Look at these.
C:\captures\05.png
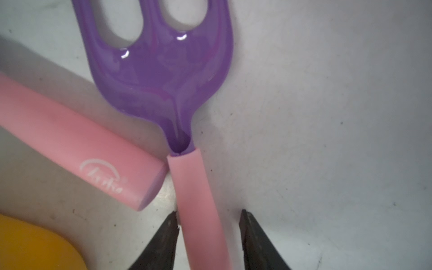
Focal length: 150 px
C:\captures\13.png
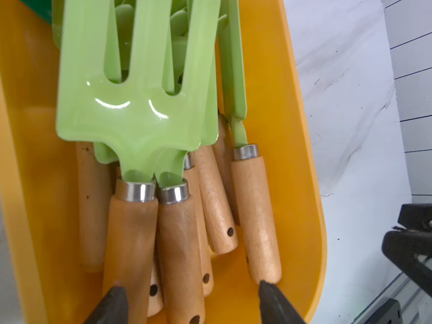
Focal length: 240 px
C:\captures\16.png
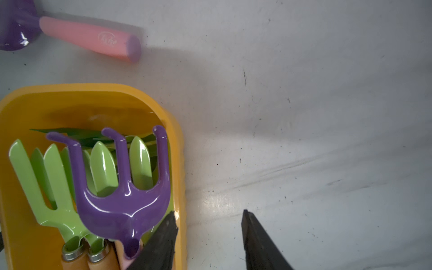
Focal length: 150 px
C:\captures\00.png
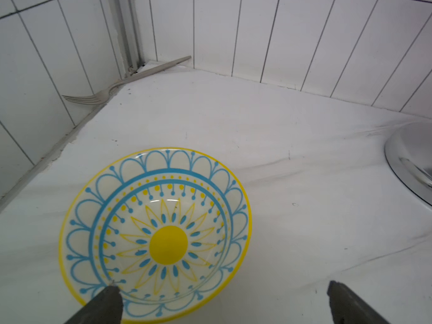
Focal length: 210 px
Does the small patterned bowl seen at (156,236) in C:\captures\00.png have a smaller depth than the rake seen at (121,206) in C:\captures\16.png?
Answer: no
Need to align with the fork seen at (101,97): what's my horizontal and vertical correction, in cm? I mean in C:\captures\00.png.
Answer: 17.6 cm to the left; 3.9 cm up
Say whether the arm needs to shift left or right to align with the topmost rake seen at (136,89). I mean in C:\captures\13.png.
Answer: left
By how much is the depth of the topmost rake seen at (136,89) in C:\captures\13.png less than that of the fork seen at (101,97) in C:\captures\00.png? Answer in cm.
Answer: 21.1 cm
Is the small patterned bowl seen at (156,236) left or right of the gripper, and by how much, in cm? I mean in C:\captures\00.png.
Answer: 5.3 cm to the left
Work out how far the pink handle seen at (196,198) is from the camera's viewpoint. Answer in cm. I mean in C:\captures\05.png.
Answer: roughly 7.4 cm
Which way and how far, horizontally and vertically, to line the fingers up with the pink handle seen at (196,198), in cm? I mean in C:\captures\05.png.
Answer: 0.8 cm to the left; 2.9 cm up
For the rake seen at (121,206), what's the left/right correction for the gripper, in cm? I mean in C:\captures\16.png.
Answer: 6.6 cm to the left
